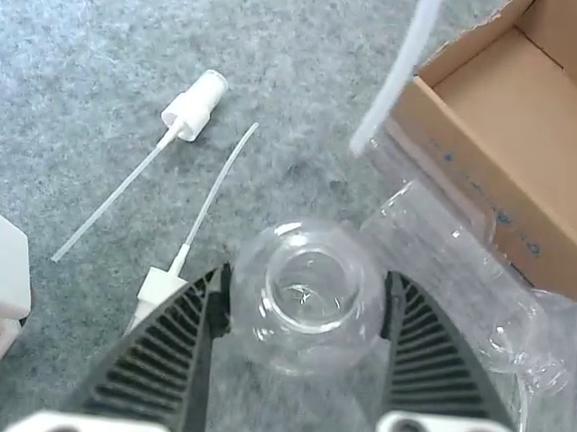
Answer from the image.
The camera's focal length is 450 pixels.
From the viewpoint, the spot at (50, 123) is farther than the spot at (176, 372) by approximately 6.9in.
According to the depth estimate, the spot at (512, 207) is 9.7in from the camera.
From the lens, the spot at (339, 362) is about 5.1in away.
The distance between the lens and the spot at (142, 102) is 11.0in.
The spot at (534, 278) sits 10.4in from the camera.
